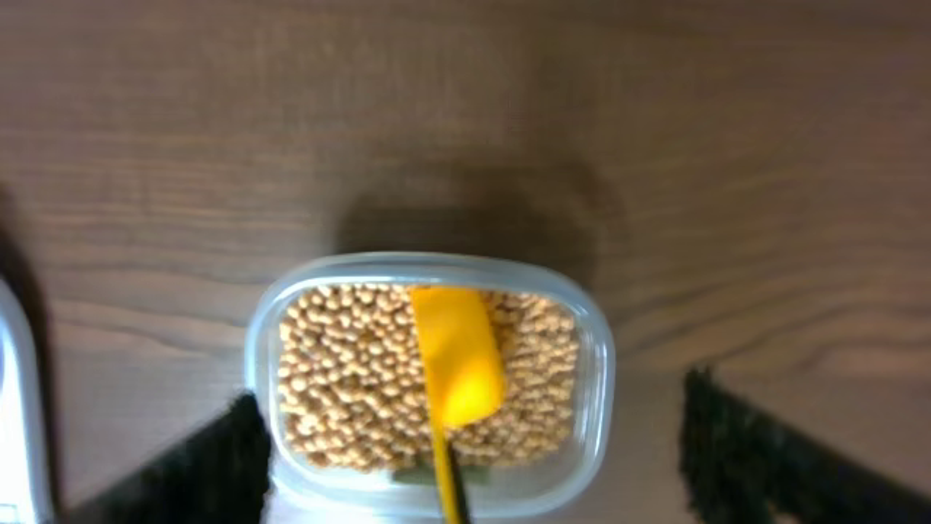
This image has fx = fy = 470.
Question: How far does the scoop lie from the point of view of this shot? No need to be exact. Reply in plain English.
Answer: Looks like 20 centimeters.

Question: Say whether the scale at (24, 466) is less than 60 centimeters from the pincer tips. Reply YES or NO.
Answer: YES.

